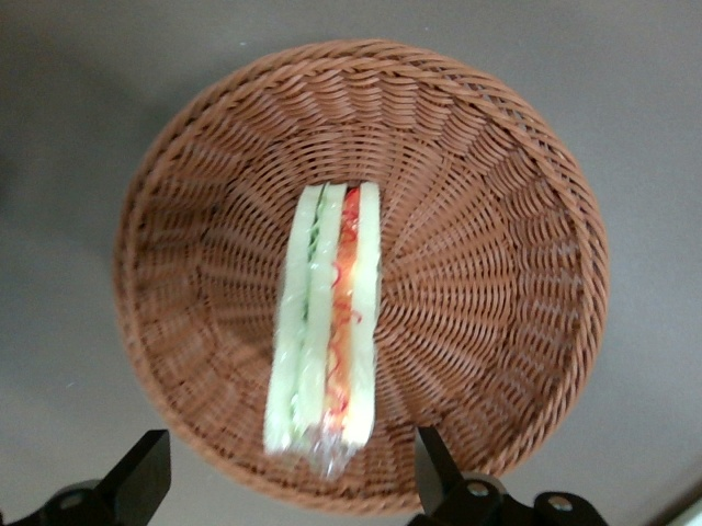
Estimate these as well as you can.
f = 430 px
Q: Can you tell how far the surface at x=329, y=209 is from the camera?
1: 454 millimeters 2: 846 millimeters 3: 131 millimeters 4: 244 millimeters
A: 4
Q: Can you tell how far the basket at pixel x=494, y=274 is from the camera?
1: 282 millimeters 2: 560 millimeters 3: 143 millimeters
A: 1
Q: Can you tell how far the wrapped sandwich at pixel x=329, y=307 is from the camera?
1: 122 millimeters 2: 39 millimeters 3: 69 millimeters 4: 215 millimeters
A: 4
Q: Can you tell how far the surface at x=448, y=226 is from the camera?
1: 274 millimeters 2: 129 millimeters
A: 1
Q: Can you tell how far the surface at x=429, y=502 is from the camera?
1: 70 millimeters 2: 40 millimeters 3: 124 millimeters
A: 3
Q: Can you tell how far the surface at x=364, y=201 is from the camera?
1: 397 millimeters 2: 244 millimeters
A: 2
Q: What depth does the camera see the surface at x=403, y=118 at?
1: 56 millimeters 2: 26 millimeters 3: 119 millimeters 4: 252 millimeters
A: 4
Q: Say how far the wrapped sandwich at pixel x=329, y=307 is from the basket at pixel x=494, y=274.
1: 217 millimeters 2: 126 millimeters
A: 2
